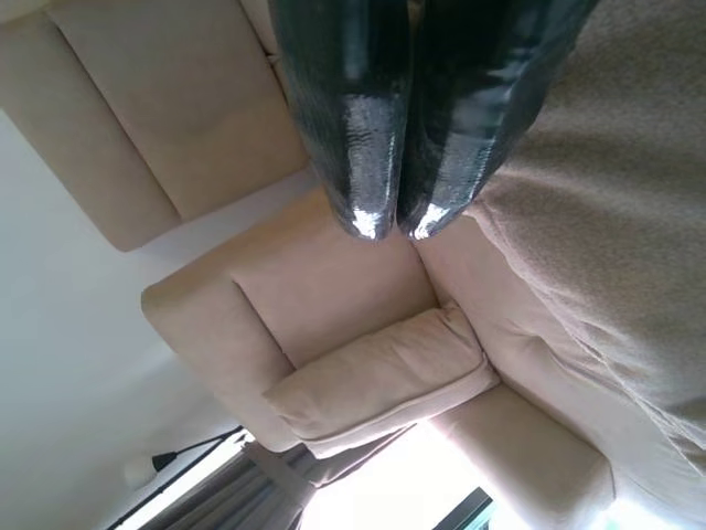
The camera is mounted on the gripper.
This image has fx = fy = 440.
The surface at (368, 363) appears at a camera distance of 95 cm.
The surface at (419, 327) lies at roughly 94 cm from the camera.
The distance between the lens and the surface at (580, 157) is 10 cm.
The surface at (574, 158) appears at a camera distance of 10 cm.
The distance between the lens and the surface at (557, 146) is 10 cm.
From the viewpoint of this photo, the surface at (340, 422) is 97 cm away.
